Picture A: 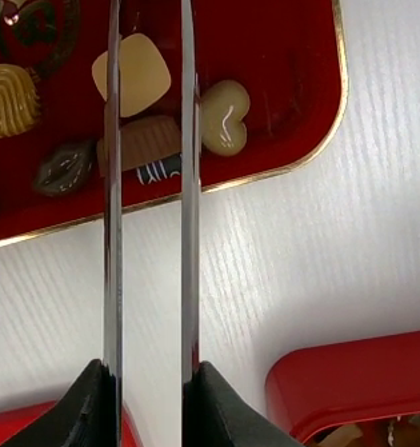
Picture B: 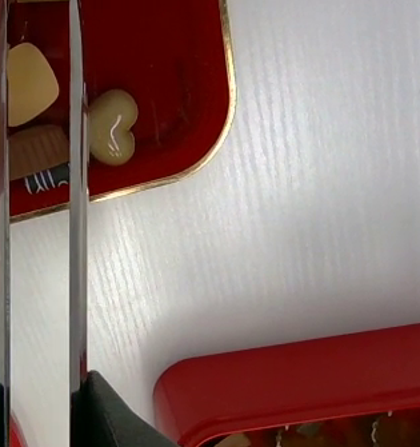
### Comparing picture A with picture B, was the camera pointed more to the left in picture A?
yes

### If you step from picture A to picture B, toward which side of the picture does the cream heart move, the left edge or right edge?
left edge

